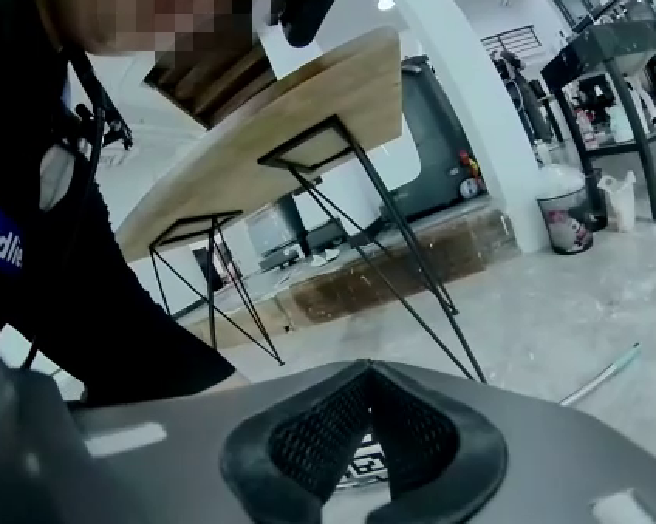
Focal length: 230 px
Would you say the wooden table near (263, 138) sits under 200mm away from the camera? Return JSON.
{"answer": false}
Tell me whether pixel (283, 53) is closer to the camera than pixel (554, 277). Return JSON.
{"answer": false}
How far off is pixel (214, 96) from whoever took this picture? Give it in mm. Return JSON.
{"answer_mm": 2187}
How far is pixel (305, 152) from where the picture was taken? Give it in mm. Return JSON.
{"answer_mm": 552}
